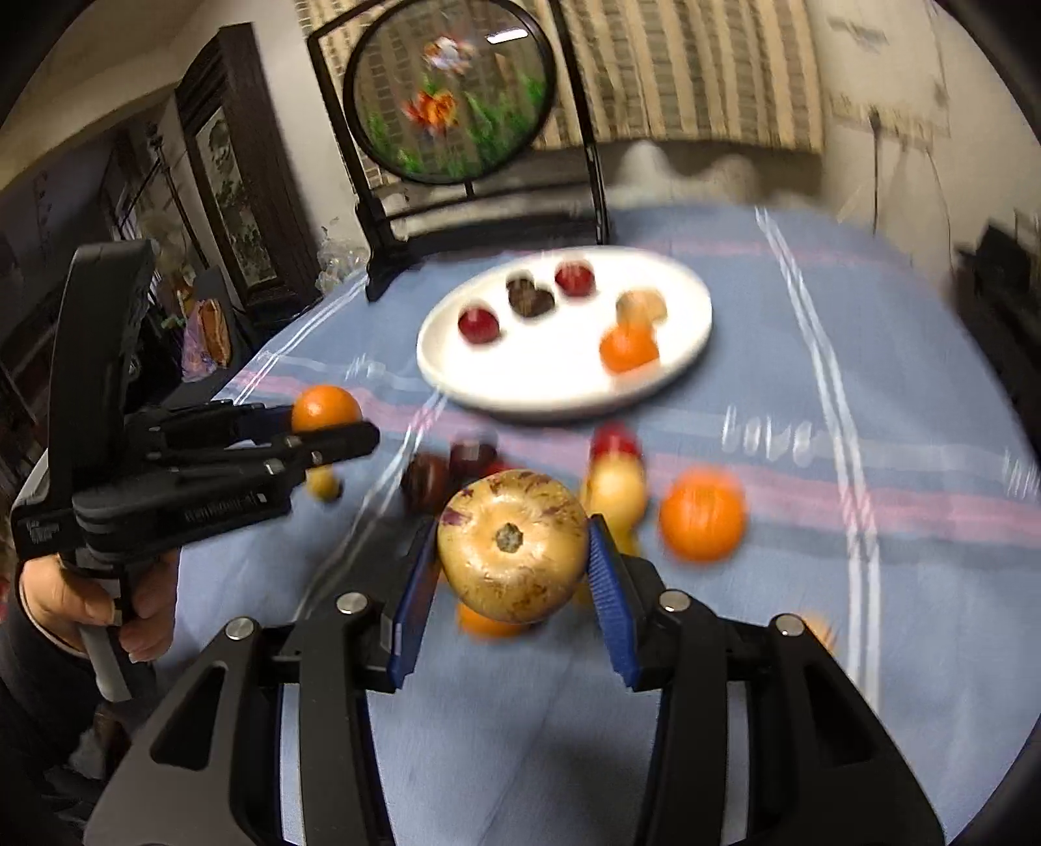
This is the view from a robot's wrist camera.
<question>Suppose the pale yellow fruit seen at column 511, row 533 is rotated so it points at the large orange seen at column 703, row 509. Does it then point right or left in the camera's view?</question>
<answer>right</answer>
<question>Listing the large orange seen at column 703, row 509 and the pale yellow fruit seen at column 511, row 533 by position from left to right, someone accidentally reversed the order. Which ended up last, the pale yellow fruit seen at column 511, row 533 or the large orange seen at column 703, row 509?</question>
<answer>the pale yellow fruit</answer>
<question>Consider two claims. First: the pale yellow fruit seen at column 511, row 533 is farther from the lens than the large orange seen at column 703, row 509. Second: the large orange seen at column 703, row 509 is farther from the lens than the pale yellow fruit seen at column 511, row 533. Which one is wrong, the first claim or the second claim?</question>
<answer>the first claim</answer>
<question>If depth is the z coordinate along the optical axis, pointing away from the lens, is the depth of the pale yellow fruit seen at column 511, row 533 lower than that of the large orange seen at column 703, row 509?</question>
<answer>yes</answer>
